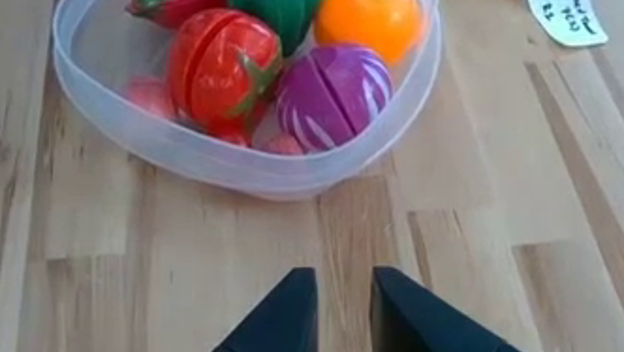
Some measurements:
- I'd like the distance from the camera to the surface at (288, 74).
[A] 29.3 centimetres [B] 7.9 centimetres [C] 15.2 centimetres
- A
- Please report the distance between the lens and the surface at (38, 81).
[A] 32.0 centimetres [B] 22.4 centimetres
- A
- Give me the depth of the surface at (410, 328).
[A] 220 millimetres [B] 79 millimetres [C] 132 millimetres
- B
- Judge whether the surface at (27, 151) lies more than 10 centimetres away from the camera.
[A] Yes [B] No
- A
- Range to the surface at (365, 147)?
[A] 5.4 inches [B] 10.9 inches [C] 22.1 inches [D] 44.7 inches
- B
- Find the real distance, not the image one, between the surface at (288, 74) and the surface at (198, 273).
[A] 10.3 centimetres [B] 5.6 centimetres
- A
